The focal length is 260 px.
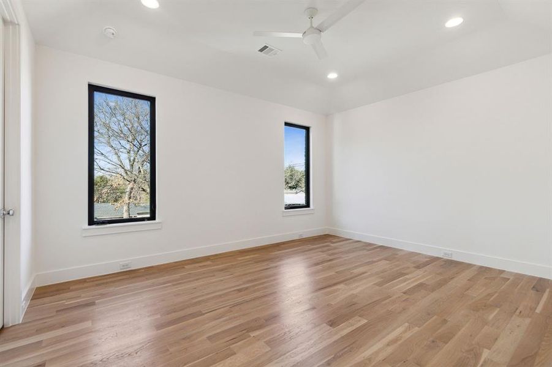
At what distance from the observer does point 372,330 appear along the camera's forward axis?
6.82 ft

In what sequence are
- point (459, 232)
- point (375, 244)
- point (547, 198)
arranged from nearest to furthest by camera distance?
point (547, 198)
point (459, 232)
point (375, 244)

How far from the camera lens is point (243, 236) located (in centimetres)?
473

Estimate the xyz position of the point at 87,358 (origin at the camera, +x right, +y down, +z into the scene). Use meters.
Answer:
(-1.28, 1.19, 1.74)

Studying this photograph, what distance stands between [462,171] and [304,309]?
11.1 feet

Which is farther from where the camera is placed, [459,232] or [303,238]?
[303,238]

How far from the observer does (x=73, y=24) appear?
2891mm

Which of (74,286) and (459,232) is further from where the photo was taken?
(459,232)

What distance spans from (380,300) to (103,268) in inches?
134

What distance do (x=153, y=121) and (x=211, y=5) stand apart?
1.84 metres

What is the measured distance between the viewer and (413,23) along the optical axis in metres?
3.09

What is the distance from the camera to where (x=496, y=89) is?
12.0 feet

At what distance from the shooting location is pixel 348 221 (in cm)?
569

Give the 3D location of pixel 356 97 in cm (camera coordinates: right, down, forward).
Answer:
(165, -177, 524)

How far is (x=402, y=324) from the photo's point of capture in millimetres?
2172

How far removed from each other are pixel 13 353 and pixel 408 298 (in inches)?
132

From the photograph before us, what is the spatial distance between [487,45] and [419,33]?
95cm

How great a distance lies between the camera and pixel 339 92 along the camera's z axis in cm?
532

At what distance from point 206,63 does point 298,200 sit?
131 inches

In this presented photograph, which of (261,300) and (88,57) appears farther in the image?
(88,57)

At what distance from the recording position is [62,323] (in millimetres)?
2184

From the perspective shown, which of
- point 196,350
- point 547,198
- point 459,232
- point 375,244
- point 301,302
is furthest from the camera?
point 375,244

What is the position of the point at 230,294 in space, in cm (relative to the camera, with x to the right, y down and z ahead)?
(-49, 121, 278)
